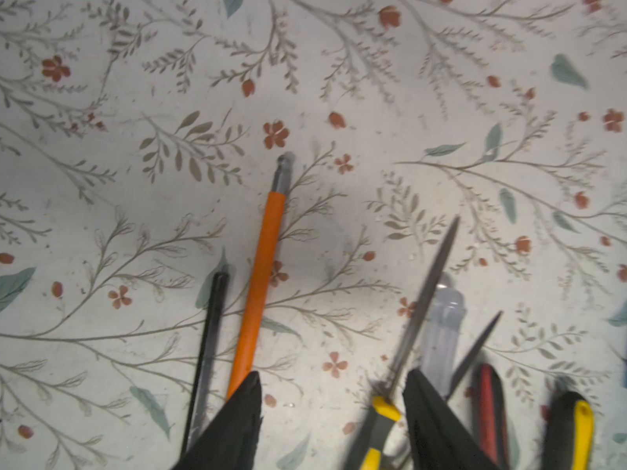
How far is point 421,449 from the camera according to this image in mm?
78

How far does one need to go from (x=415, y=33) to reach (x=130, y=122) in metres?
0.18

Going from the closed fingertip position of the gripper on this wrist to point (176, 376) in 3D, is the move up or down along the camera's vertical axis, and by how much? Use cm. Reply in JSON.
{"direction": "down", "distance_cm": 2.5}

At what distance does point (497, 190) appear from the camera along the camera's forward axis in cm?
16.6

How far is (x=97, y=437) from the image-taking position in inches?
6.08

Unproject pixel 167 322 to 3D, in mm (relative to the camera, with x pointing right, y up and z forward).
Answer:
(-83, -47, 158)

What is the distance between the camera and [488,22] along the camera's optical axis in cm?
17.2

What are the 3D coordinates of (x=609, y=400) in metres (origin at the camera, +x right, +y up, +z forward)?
(0.199, -0.104, 0.162)

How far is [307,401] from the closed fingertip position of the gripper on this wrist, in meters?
0.08

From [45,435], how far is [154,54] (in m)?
0.21

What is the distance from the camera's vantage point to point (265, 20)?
16.8cm

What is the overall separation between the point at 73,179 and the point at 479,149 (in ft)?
0.81

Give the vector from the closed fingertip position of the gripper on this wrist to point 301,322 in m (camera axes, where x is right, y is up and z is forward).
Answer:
(-0.013, 0.002, 0.066)

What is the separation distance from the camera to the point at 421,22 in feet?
0.56

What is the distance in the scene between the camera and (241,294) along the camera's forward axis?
0.526ft

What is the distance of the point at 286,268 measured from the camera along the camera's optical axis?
16.2cm

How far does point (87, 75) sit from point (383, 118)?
0.577 feet

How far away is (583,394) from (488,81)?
0.21 metres

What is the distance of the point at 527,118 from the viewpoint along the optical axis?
0.17 meters

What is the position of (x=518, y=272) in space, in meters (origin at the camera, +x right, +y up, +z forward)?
(0.135, -0.023, 0.164)

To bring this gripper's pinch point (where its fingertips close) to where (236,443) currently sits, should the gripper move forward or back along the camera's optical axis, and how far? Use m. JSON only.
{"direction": "back", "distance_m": 0.022}

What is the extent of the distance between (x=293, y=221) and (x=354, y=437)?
12.7cm
